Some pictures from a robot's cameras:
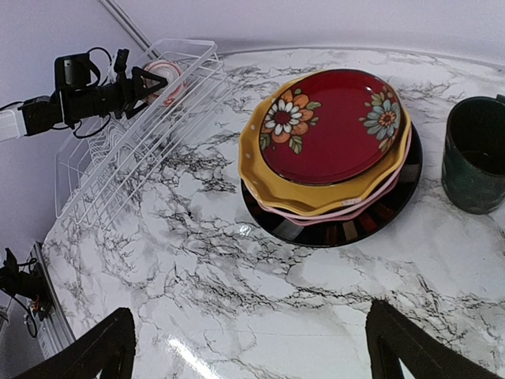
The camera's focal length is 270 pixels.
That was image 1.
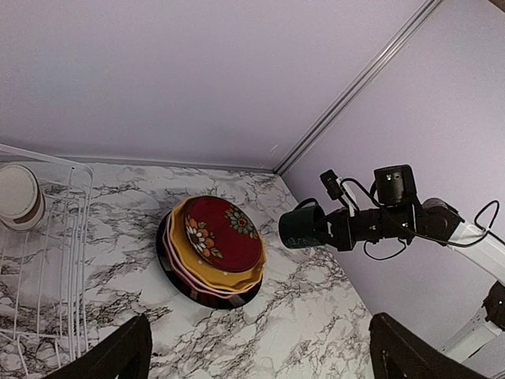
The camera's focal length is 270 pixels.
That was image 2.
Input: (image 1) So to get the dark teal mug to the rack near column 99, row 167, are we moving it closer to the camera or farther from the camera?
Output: farther
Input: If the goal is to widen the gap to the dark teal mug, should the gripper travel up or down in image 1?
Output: down
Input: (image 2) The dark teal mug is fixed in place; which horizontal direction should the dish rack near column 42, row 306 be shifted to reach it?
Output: right
